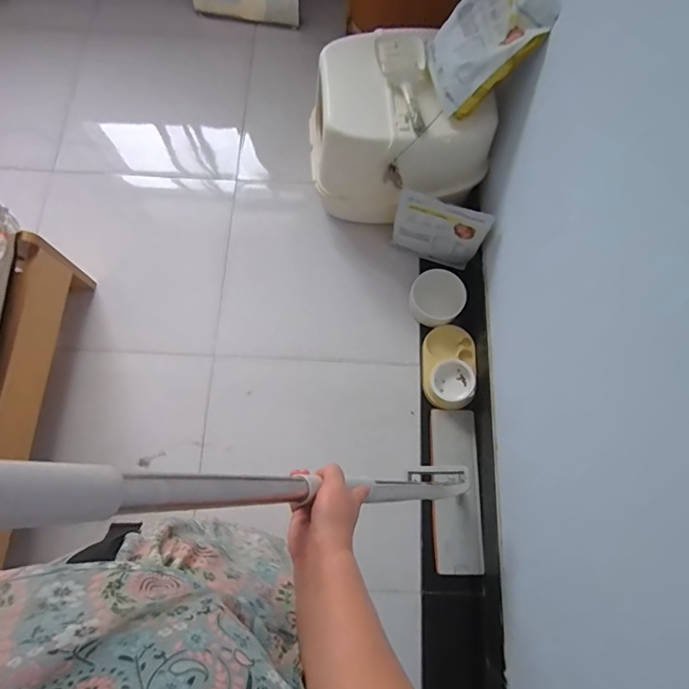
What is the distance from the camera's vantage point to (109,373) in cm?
136.9

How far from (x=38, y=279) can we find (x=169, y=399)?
0.462m

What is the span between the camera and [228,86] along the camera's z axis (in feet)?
6.665

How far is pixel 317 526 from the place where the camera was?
1.429ft

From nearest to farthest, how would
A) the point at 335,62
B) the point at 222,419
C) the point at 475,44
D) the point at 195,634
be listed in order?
1. the point at 195,634
2. the point at 475,44
3. the point at 335,62
4. the point at 222,419

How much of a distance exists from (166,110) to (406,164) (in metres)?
1.516

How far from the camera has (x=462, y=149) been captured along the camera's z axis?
1.224m

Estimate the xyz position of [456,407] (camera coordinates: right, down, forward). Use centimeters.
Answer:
(31.8, 17.8, 131.6)

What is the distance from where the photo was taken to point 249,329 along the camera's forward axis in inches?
57.14

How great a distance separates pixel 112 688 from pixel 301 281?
4.408ft

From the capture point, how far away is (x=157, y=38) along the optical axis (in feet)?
5.955

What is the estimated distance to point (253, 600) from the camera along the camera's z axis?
0.394 metres

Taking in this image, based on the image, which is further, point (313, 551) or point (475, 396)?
point (475, 396)

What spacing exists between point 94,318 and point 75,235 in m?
0.287

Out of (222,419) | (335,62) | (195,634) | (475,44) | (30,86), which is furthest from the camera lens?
(30,86)

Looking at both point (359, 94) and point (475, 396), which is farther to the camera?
point (475, 396)

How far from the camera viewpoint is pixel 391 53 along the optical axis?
1212mm

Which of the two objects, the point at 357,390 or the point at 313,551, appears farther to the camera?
the point at 357,390

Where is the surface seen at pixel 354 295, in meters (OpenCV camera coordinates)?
(0.032, -0.155, 1.484)

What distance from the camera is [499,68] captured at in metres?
1.055

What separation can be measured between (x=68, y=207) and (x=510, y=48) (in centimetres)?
137.1

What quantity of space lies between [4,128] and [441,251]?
5.545 ft

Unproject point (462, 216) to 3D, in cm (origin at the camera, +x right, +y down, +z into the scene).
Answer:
(32.0, -34.6, 125.6)
